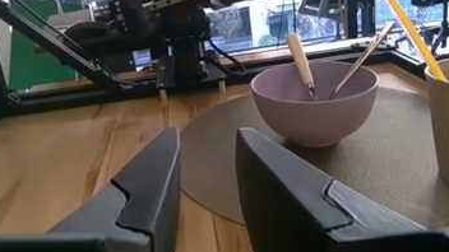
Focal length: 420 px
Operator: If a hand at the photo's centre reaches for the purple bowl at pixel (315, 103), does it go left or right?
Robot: right
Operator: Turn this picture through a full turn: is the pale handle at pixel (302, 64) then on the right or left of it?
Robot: right
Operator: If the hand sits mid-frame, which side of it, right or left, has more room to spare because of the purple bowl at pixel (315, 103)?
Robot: left
